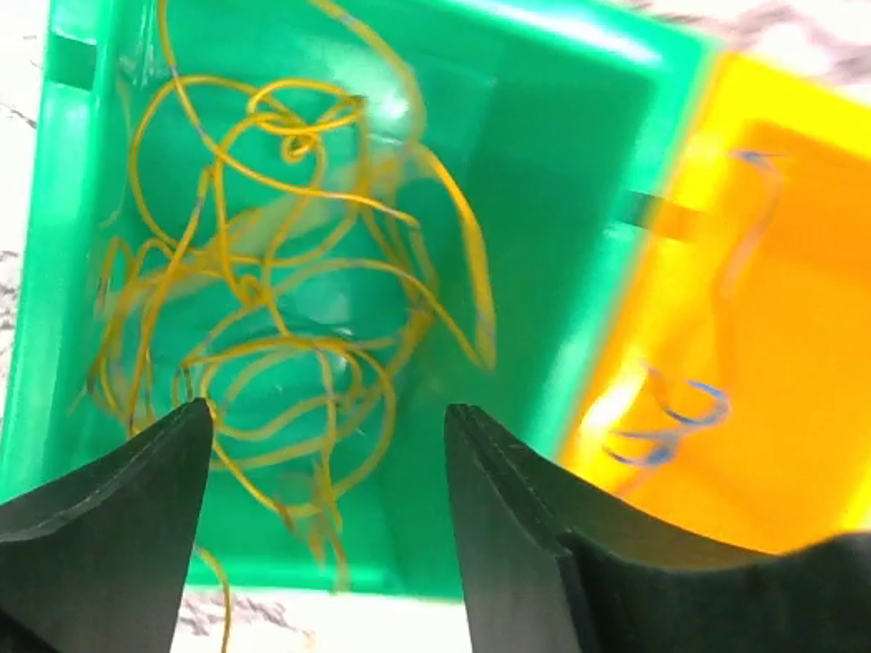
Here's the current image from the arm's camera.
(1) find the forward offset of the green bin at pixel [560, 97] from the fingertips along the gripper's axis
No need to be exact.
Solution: 6 centimetres.
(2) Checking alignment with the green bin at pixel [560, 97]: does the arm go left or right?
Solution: Right.
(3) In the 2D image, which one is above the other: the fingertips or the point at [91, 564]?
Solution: The fingertips.
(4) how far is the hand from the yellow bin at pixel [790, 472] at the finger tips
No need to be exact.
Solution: 16 centimetres.
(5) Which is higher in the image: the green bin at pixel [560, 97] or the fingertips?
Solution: The green bin at pixel [560, 97].
